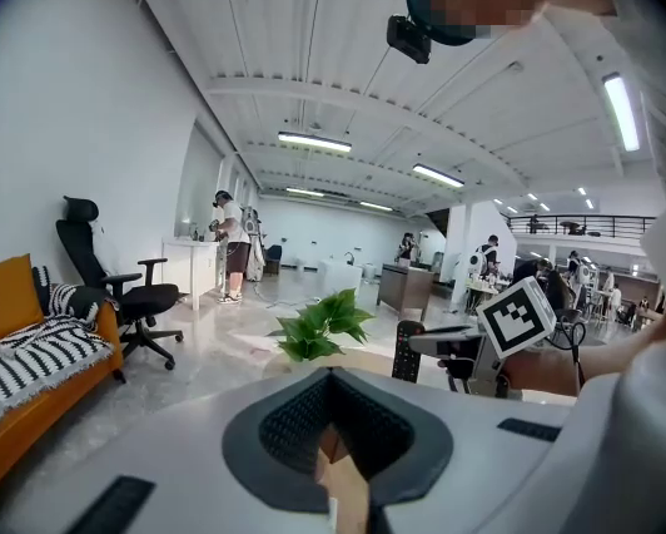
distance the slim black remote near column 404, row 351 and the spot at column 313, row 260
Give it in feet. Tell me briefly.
Estimated: 16.5 ft.
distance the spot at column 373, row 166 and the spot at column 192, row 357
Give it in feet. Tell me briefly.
Estimated: 14.7 ft.
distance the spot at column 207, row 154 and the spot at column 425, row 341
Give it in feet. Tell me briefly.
Estimated: 12.8 ft.
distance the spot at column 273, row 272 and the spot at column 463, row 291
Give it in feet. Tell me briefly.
Estimated: 16.2 ft.
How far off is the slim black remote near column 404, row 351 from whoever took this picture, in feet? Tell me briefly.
I'd say 1.0 ft.
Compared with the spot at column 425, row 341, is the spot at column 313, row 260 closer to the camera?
No
